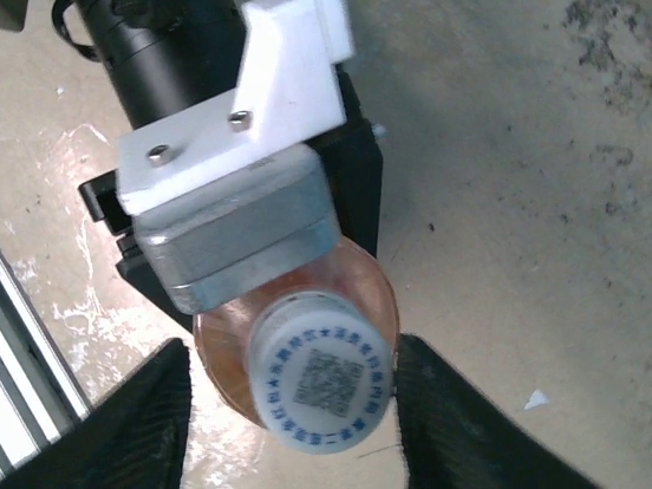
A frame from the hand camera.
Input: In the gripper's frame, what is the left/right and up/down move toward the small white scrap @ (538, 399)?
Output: right 144 mm and down 153 mm
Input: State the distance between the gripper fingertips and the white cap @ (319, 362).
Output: roughly 5 mm
